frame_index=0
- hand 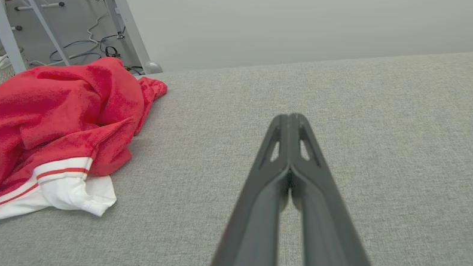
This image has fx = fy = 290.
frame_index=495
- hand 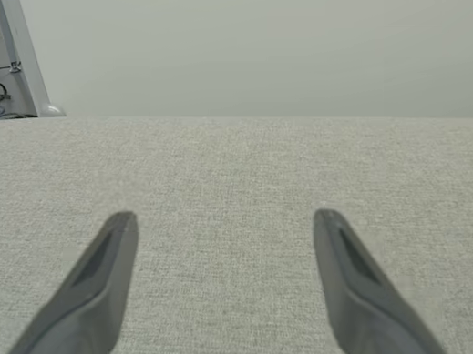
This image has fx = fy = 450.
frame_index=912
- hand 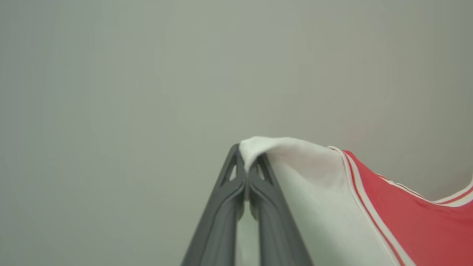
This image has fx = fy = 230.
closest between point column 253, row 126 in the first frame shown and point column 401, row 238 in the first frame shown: Point column 401, row 238 in the first frame shown
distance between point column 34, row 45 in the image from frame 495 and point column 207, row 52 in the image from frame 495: 10 in
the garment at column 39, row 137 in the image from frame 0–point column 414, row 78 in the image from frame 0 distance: 17 in
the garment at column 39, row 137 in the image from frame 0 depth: 12 in
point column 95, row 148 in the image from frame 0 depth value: 12 in
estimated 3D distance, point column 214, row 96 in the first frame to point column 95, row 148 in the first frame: 6 in
